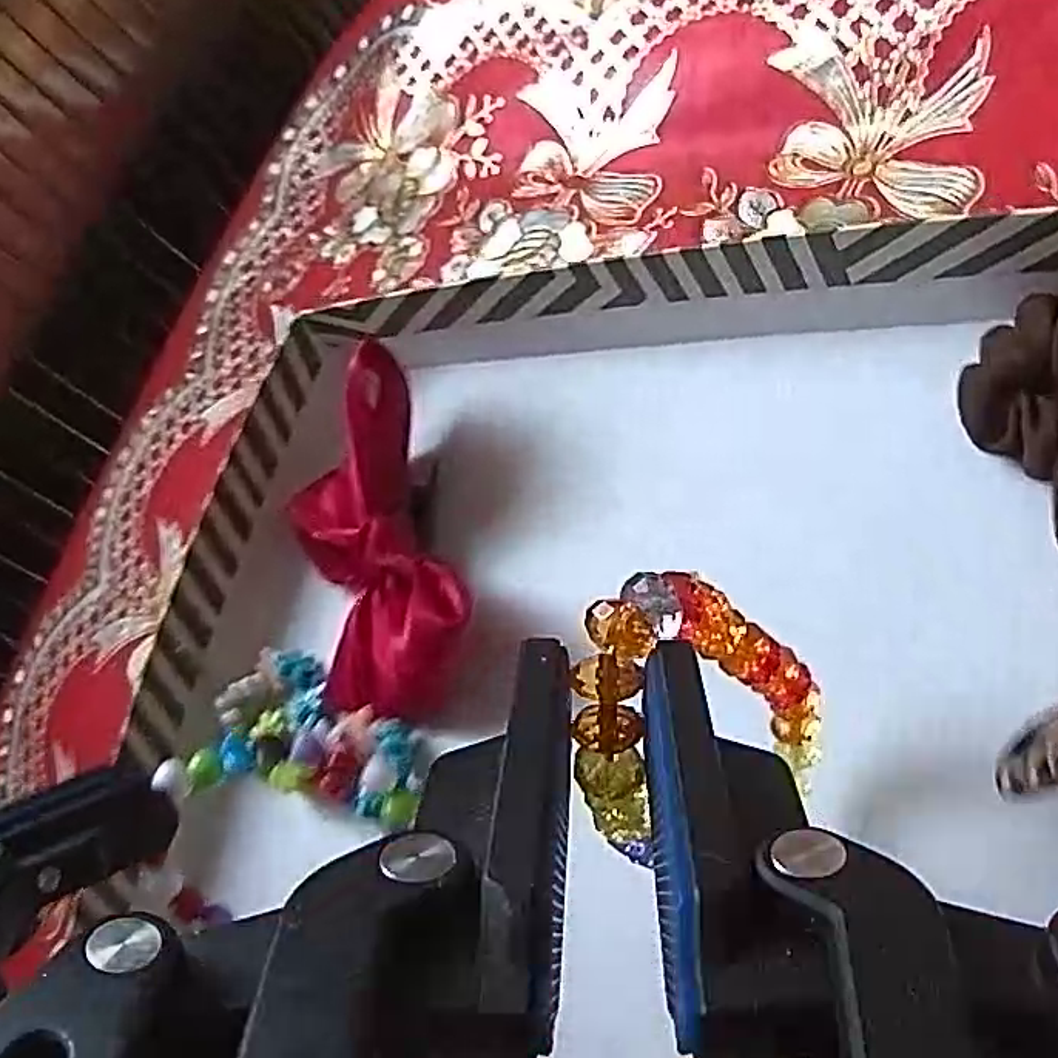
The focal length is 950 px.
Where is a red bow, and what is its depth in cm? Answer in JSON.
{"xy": [409, 613], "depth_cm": 22.0}
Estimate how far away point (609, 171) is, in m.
0.324
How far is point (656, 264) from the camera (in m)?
0.240
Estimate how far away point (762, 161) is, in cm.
28.9
